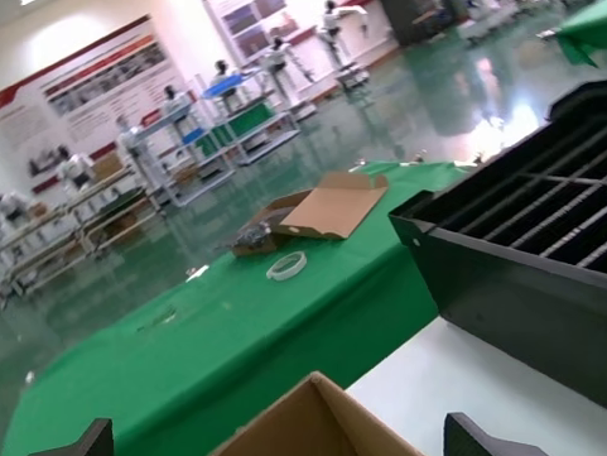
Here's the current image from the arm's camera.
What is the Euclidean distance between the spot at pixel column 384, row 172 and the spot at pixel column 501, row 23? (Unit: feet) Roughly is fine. 17
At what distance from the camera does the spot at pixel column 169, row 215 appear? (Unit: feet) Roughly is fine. 20
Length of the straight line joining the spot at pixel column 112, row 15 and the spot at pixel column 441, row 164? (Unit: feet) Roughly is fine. 22
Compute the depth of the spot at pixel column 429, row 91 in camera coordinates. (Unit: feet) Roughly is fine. 16
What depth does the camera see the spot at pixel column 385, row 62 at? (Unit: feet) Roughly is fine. 25
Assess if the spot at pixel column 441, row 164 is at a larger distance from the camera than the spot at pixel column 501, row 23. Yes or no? No
